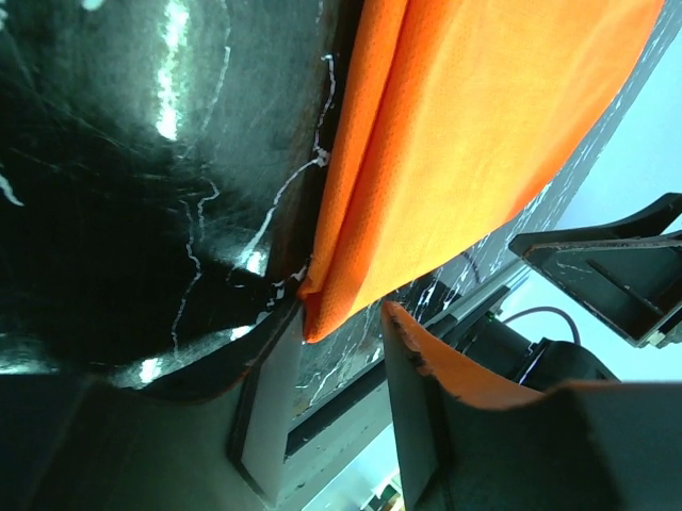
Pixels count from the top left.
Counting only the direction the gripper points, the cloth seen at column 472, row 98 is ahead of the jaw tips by 1.9 in.
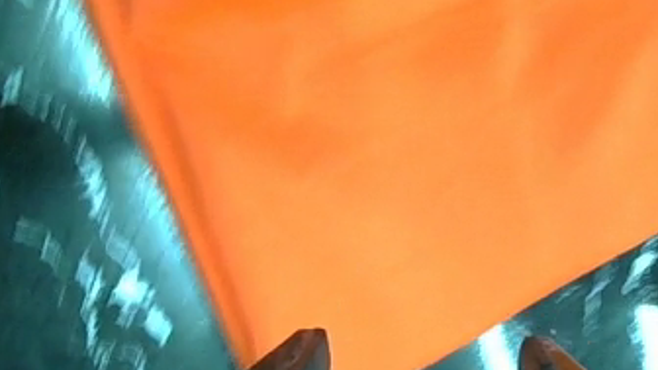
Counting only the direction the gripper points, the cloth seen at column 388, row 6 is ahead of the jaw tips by 5.4 in.
